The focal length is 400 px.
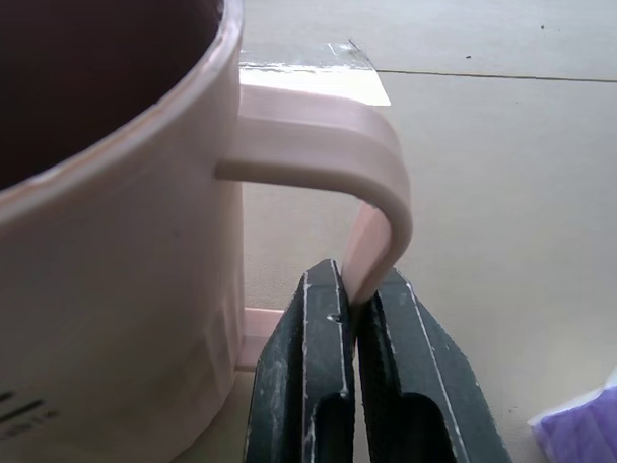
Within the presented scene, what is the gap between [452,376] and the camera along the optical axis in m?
0.06

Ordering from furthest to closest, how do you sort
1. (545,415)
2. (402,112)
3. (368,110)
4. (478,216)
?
(402,112) → (478,216) → (545,415) → (368,110)

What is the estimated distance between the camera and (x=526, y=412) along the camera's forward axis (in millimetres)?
107

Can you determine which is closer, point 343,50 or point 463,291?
point 463,291

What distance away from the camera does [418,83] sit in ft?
0.71

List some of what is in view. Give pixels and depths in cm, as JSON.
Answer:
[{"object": "handle", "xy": [364, 189], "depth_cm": 5.8}]

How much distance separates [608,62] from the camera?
24.6cm

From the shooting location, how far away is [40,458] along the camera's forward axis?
0.219ft

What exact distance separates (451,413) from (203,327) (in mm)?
45

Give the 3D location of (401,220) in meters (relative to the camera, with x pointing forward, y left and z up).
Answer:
(0.061, -0.014, 0.002)

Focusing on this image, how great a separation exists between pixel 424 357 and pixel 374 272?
16 mm

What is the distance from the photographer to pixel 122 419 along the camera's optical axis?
72 mm

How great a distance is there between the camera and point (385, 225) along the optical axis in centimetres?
6.4

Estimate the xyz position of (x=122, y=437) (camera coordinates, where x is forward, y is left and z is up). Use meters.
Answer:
(0.075, 0.036, -0.039)

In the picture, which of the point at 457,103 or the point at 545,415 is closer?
the point at 545,415

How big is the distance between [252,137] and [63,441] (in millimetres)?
59

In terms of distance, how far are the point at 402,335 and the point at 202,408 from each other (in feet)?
0.17

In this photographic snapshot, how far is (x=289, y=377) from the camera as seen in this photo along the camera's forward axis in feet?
0.20
